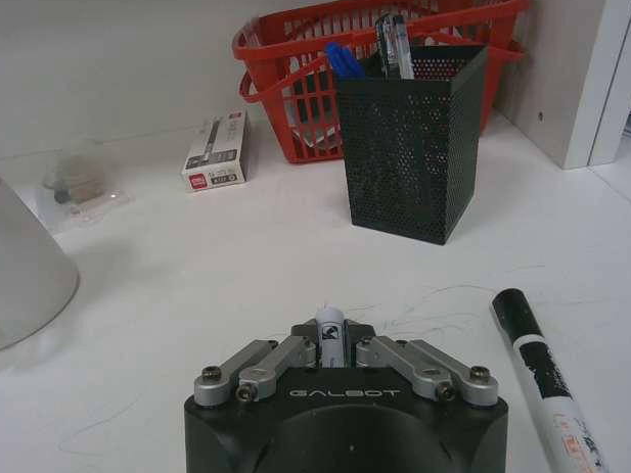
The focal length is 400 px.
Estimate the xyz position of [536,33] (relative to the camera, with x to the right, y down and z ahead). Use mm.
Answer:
(183, -169, 333)

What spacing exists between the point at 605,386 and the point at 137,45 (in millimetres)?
540

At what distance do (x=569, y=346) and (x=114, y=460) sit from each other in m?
0.23

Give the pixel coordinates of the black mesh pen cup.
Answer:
(410,146)

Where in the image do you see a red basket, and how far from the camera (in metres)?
(297, 64), 0.332 metres

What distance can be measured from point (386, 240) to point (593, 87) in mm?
181

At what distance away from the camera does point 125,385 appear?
21.8 centimetres

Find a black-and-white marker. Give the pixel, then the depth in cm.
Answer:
[546,376], 17.1 cm

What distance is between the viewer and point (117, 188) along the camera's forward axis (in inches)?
15.83

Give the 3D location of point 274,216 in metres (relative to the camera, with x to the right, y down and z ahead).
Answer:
(-0.034, -0.017, 0.332)

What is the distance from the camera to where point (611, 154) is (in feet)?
1.02

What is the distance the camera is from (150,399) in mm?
208

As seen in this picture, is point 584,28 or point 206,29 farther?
point 206,29

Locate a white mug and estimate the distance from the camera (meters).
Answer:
(19, 270), 0.248 meters

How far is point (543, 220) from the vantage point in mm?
275

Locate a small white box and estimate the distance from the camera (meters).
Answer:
(216, 150), 0.404 meters

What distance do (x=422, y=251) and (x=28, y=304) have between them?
260 millimetres

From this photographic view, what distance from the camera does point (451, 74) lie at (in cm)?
27.0

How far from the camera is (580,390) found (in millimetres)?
179

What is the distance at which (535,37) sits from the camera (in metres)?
0.34

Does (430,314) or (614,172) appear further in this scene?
(614,172)

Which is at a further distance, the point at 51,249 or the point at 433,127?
the point at 51,249
